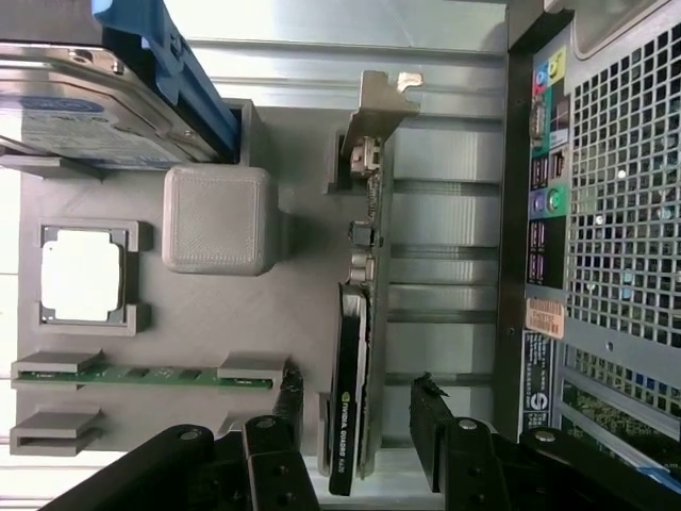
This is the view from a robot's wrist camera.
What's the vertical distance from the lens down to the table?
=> 25.4 cm
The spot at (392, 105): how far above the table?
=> 12.5 cm
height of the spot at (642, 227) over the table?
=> 10.5 cm
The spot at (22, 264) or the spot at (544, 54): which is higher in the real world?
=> the spot at (544, 54)
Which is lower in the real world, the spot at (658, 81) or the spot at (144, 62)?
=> the spot at (658, 81)
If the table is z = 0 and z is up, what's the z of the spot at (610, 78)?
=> 8.5 cm
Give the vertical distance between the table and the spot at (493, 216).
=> 0.0 cm
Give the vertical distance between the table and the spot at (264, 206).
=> 14.2 cm
